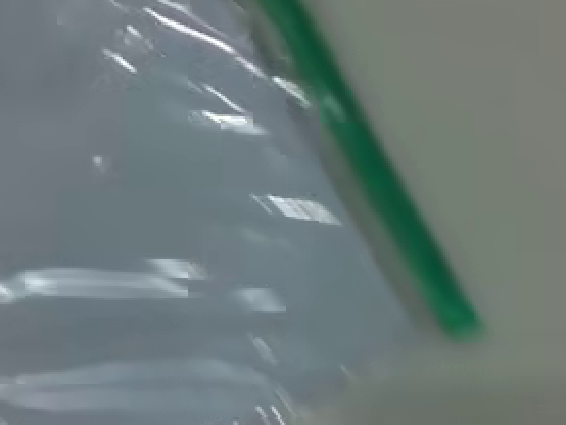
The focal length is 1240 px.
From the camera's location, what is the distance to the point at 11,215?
0.353 m

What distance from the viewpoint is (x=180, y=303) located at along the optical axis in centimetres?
34.8

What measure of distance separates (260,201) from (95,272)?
0.168 feet

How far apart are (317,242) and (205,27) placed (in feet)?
0.233

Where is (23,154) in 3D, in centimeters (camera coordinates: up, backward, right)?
(1.7, -35.7, -7.4)

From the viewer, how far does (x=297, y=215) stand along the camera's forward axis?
35.3 centimetres

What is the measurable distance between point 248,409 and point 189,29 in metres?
0.111

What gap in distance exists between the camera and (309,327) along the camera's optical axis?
1.136 ft

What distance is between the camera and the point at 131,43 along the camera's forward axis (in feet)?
1.191

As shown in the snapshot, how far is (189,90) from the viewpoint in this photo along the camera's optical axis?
360 mm

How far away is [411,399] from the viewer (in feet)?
1.124

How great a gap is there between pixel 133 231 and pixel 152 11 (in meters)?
0.065

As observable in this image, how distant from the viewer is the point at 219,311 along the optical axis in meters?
0.347

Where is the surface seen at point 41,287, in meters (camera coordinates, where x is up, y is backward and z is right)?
(-0.021, -0.349, -0.068)

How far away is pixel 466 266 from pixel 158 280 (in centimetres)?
8.7

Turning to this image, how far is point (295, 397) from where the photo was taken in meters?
0.342

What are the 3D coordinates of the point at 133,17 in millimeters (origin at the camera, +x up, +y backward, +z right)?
(57, -365, -43)

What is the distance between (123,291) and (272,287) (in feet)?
0.138
